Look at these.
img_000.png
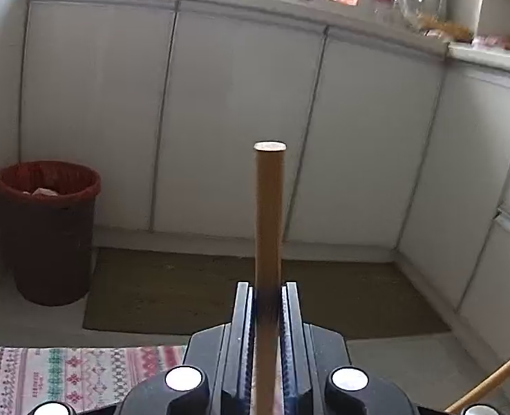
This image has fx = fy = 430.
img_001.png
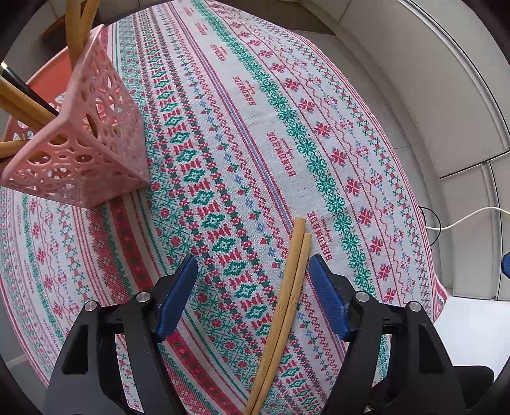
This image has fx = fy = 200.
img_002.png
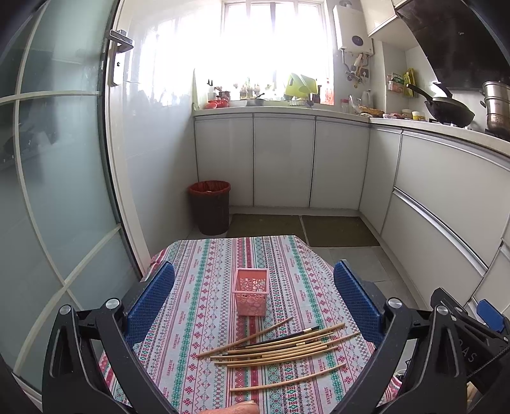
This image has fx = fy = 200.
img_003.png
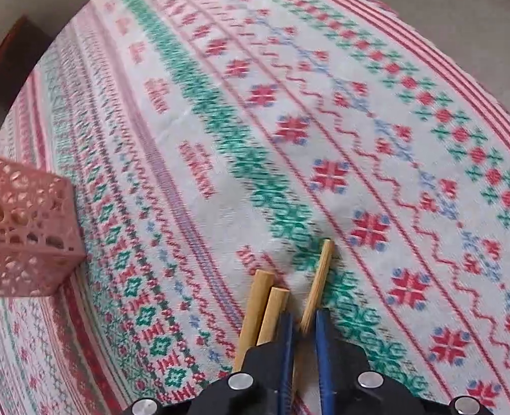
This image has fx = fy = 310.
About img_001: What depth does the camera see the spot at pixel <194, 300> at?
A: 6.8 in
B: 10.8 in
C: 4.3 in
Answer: C
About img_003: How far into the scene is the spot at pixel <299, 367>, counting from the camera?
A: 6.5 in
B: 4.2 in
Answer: B
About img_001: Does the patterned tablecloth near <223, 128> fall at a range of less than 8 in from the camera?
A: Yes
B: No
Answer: A
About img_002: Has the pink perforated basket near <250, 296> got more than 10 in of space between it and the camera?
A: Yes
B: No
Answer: A
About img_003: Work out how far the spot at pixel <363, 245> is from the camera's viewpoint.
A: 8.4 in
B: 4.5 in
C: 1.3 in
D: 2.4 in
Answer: B
